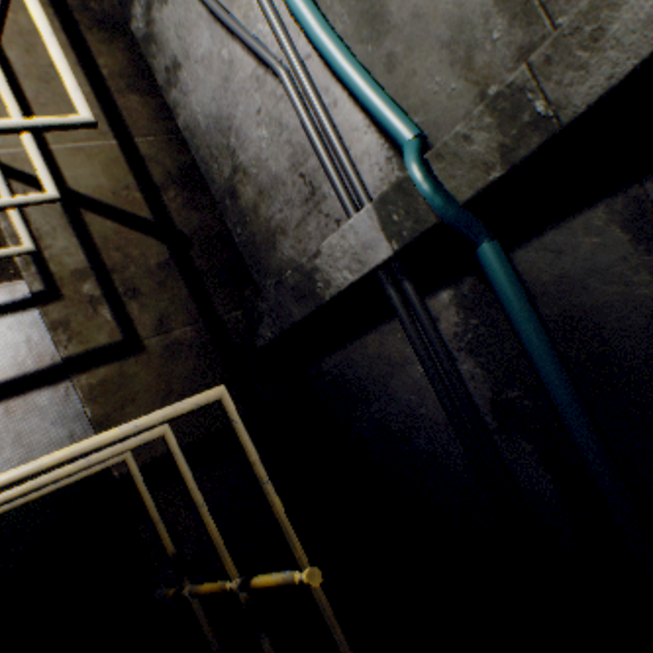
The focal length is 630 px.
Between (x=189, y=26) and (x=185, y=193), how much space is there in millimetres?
973

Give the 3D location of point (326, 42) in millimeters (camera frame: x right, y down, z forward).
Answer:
(-18, -1297, 3014)

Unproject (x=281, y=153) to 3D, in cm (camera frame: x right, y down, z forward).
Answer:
(-27, -96, 363)

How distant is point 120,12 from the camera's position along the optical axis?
169 inches

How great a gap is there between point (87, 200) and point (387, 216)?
1.77 metres

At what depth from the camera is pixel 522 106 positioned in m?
2.34

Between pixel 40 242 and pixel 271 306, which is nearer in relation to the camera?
pixel 40 242

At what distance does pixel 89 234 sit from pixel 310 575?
235 cm

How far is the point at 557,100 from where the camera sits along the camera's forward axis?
223 centimetres

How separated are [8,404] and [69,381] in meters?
0.32

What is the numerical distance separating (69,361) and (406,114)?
203cm

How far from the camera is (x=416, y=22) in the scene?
2.83m

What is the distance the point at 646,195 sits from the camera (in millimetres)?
2329

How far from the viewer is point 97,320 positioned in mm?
3301

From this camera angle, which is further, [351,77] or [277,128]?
[277,128]

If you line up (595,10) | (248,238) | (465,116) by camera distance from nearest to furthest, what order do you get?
(595,10) → (465,116) → (248,238)

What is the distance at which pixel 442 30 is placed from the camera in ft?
9.03

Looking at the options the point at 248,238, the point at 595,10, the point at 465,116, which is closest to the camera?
the point at 595,10

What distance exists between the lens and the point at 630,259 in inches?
96.3

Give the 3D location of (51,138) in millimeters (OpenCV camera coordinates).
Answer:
(-1596, -1073, 3579)

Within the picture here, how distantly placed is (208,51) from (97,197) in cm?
110

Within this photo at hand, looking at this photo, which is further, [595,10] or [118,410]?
[118,410]

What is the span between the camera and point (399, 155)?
3087 millimetres
